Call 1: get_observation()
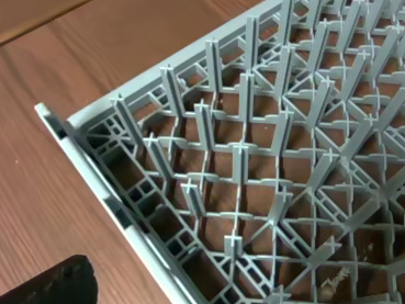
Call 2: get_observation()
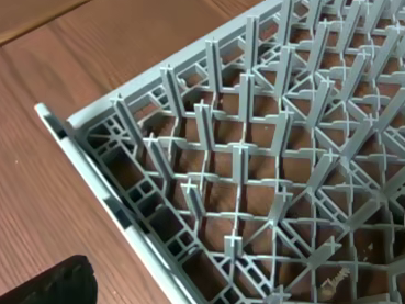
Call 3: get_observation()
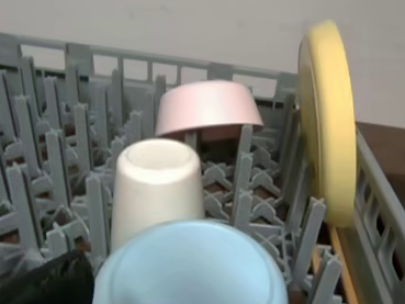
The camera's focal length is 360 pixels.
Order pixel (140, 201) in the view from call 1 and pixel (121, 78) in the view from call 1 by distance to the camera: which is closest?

Pixel (140, 201) in the view from call 1

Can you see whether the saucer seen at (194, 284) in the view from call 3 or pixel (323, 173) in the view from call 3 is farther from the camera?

Pixel (323, 173) in the view from call 3

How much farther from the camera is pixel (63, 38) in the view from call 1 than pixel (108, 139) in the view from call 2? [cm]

9.0 centimetres

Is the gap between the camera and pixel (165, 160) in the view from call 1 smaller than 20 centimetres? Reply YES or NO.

NO

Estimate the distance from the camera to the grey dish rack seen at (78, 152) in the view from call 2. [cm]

29.8 centimetres

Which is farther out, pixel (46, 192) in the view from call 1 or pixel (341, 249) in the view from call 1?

Pixel (46, 192) in the view from call 1

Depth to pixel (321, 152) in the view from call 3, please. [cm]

24.5 centimetres

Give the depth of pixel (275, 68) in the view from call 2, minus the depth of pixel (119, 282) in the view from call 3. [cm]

24.2 centimetres

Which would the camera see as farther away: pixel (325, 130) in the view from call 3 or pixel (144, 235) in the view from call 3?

Pixel (325, 130) in the view from call 3

